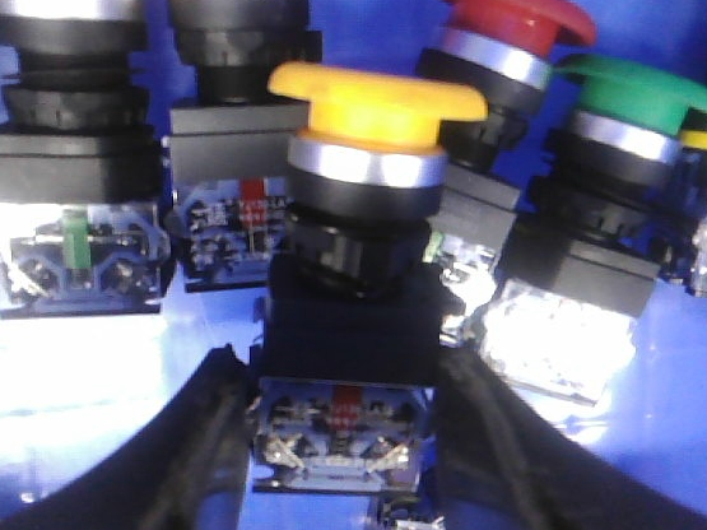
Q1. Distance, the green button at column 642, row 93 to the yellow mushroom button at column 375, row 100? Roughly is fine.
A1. That's roughly 7 centimeters.

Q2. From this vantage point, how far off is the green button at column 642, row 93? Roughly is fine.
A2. The green button at column 642, row 93 sits about 14 centimeters away.

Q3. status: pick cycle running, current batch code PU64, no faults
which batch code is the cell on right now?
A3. The current batch code is PU64.

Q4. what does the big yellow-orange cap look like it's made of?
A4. plastic

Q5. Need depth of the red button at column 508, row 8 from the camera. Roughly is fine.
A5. I'd estimate 13 centimeters.

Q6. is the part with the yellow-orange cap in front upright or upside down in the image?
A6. upright, cap at the top

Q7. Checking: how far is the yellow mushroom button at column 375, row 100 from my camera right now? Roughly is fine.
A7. 9 centimeters from the camera.

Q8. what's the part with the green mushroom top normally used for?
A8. pressing to operate a machine

